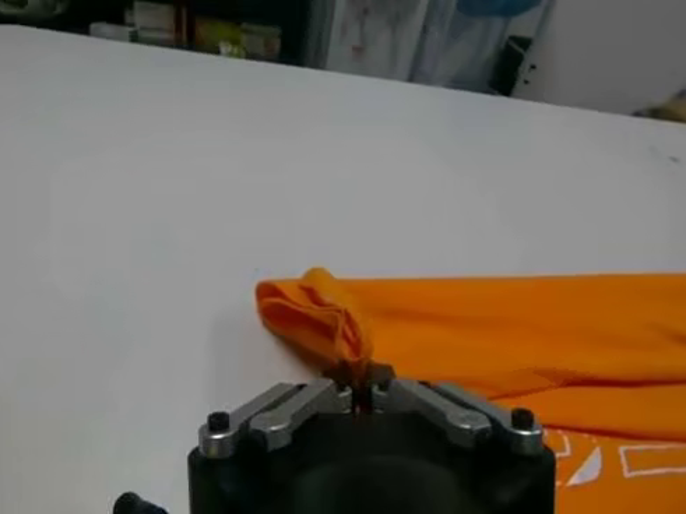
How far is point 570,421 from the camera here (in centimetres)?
25.3

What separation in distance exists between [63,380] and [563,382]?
265 millimetres

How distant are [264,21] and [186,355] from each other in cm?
177.5

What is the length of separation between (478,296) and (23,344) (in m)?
0.26

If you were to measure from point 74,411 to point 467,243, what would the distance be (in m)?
0.28

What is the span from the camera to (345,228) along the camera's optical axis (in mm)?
347

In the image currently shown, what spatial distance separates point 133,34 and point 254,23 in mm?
434

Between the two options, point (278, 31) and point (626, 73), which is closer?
point (278, 31)

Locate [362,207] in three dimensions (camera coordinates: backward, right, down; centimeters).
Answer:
(-37.4, 1.6, -4.0)

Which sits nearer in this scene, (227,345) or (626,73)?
(227,345)

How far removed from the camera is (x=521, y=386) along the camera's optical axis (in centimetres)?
26.1

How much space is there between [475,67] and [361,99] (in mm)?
1666

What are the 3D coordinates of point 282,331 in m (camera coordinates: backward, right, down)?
(-0.254, -0.033, 0.041)

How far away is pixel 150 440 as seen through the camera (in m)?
0.20

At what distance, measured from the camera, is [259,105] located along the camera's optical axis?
0.50 meters

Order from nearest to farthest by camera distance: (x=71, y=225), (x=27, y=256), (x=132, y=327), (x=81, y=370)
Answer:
(x=81, y=370)
(x=132, y=327)
(x=27, y=256)
(x=71, y=225)

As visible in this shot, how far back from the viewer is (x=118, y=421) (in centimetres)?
19.9

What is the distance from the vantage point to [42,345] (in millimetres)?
220

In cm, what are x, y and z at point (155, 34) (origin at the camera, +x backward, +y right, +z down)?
(-163.6, -67.5, -80.2)

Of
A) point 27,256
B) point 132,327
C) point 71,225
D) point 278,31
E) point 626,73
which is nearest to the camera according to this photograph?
point 132,327

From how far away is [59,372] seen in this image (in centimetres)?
21.1

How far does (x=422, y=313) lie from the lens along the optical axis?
0.922 ft

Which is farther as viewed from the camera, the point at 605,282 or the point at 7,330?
the point at 605,282
